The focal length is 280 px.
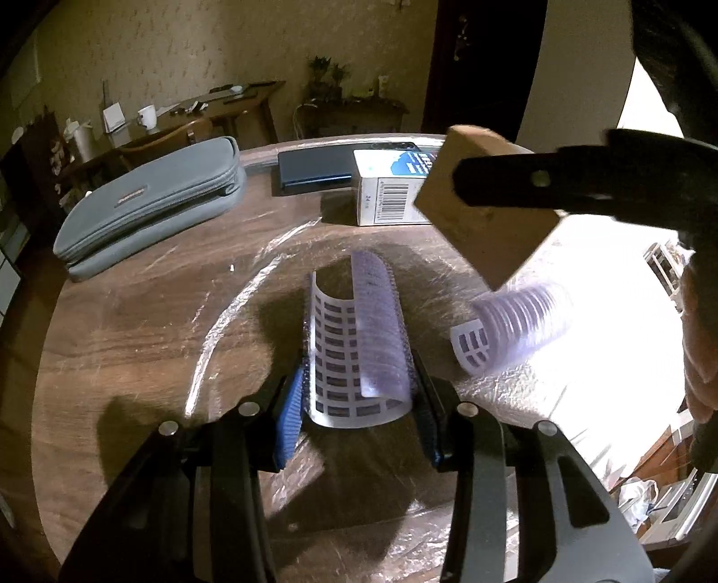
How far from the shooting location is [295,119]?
1304 mm

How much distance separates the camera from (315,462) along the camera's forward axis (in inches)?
4.23

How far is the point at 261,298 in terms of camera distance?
161 millimetres

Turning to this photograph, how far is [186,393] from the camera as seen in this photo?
12.2 centimetres

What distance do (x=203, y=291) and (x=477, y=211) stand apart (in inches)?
6.54

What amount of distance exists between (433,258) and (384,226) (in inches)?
1.81

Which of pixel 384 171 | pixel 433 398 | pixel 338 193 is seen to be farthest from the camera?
pixel 338 193

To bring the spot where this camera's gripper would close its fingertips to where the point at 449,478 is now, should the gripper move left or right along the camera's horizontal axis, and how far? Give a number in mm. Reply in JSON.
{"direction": "right", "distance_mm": 43}

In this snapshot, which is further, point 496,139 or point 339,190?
point 339,190

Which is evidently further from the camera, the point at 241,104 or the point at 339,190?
the point at 241,104

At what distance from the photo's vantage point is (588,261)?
201 millimetres

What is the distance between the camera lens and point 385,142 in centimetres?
27.2

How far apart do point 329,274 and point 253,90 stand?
1.495 metres

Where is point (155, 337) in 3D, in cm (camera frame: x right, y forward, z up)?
(-12.8, 14.0, -2.8)

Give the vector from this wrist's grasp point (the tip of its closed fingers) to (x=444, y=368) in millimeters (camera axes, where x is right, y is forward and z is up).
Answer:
(46, 8, -6)

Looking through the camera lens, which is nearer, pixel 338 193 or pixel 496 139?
pixel 496 139

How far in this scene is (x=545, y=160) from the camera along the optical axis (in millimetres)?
66

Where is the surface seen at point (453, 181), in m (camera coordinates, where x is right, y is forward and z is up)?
(0.040, 0.105, 0.047)

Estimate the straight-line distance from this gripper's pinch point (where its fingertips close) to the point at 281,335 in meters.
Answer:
0.046

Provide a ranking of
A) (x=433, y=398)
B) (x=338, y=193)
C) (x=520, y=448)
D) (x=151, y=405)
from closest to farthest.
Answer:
(x=520, y=448)
(x=433, y=398)
(x=151, y=405)
(x=338, y=193)

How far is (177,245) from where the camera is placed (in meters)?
0.190

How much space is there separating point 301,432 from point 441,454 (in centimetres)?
7.5

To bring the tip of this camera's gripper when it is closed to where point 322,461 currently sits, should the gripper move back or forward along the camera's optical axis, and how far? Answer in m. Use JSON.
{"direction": "back", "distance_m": 0.023}

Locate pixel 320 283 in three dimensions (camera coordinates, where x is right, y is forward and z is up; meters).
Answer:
(-0.023, 0.170, 0.006)

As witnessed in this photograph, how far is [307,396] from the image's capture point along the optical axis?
0.311ft

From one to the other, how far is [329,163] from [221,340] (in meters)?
0.187
